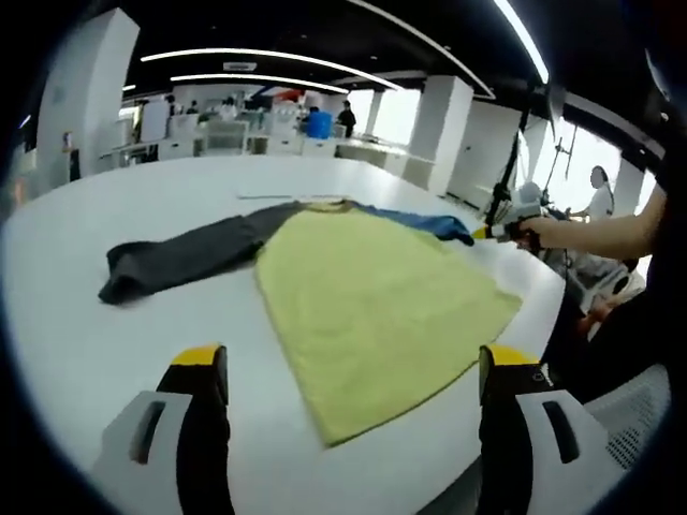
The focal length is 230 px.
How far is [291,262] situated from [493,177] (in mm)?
4970

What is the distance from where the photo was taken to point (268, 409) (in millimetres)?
135

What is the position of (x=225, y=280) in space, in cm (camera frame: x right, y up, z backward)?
(-15.4, -3.3, -24.5)

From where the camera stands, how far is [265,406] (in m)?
0.14

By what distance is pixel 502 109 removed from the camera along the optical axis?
333.7 centimetres

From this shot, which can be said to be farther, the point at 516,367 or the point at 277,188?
the point at 277,188

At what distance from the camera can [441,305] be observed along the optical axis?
28.3 cm

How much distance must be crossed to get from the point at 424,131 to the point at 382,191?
12.982ft

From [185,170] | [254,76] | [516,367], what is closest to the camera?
[516,367]

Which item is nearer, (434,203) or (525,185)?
(525,185)

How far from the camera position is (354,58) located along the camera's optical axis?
11.743 feet

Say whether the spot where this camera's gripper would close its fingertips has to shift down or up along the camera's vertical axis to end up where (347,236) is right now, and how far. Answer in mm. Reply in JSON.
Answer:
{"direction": "up", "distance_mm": 80}

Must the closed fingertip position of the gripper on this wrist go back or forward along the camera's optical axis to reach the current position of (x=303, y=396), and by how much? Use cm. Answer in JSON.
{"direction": "forward", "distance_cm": 2.8}

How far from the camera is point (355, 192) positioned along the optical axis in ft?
2.16

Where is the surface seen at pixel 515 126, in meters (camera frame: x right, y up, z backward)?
(3.347, 2.615, -3.229)

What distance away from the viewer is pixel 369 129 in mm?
5695

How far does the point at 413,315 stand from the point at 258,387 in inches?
7.40

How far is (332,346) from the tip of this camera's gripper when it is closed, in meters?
0.09

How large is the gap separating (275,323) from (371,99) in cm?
691.1

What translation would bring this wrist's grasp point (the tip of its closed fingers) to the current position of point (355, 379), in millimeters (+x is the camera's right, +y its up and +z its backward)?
(5, -58, -51)

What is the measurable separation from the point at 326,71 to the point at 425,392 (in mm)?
6777

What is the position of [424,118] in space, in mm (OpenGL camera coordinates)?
(1393, 2619, -3719)

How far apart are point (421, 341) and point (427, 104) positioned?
471.2cm

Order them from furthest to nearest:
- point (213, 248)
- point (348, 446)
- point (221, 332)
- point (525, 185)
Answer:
point (525, 185)
point (213, 248)
point (221, 332)
point (348, 446)

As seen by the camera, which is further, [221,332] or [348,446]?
[221,332]

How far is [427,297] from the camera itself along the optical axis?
29.2 centimetres

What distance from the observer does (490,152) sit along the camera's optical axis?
384.7cm
